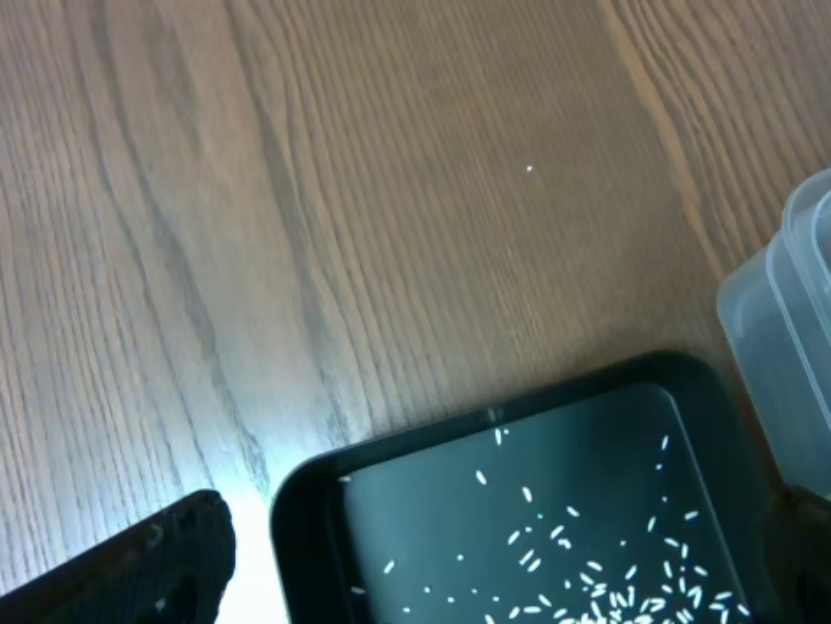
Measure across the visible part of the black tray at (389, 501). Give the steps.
Real size ≈ 20.4 cm
Edges: (278, 493), (768, 491)
Size in the image = sqrt((768 - 278)^2 + (493 - 491)^2) = 490 px
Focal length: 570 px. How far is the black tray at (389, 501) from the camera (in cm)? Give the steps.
Distance = focal length * real size / size in the image = 570 * 20.4 / 490 = 23.7 cm
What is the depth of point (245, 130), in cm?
29.3
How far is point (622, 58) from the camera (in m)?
0.299
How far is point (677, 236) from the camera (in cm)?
28.2
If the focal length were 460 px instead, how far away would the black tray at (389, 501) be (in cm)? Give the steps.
Distance = focal length * real size / size in the image = 460 * 20.4 / 490 = 19.2 cm
